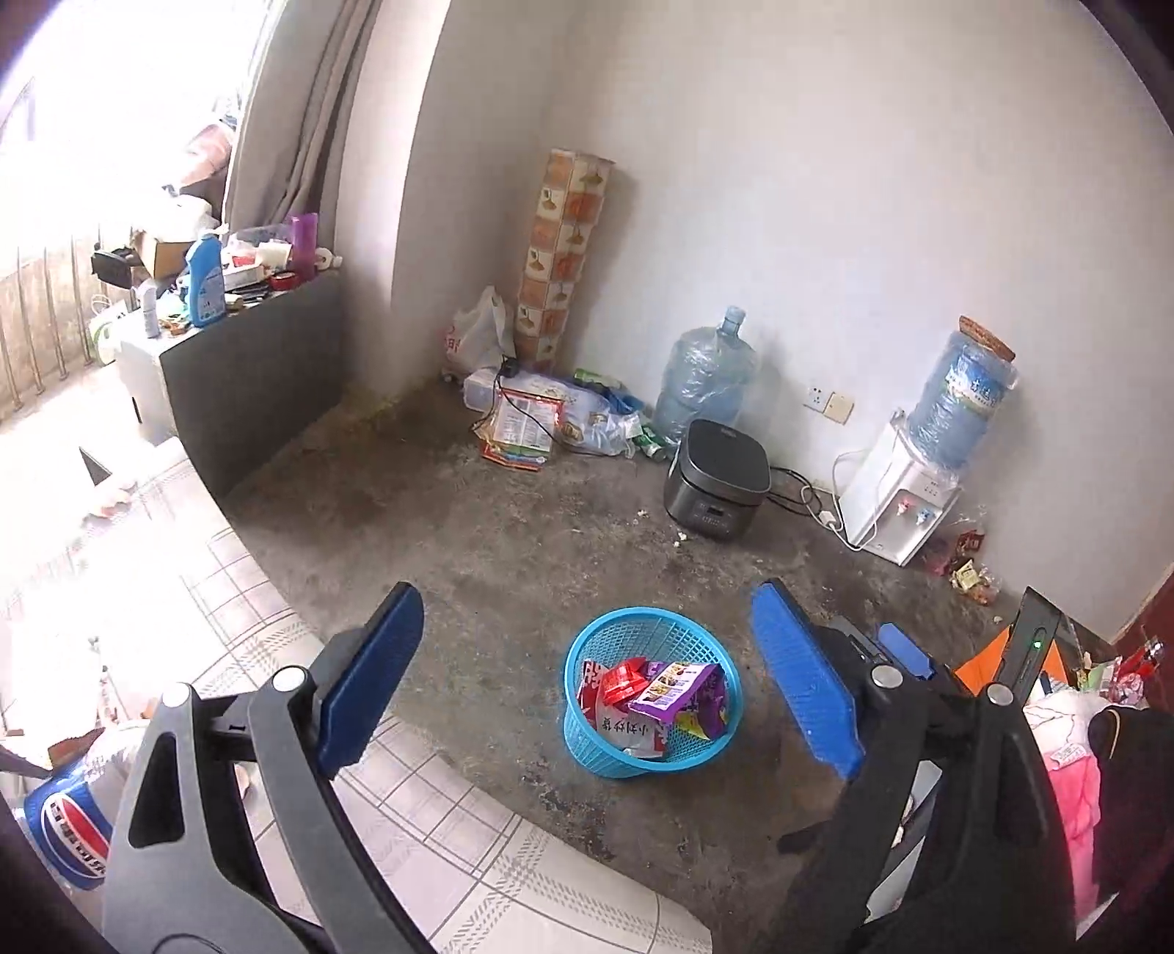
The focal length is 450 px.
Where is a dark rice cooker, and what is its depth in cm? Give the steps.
Location: (715, 478)
Opposite edges: (671, 463), (764, 499)
Apparent size = sqrt((764 - 671)**2 + (499 - 463)**2) = 100 px
Actual size ~ 24.8 cm
Depth = focal length * actual size / apparent size = 450 * 24.8 / 100 = 111.6 cm
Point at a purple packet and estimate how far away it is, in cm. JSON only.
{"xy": [672, 686], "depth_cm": 53.7}
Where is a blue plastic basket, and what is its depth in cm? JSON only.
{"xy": [608, 638], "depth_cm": 64.7}
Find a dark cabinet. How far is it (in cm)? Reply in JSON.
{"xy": [249, 388], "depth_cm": 80.4}
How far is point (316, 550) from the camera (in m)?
0.803
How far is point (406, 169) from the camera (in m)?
0.865
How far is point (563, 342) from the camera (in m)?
1.624
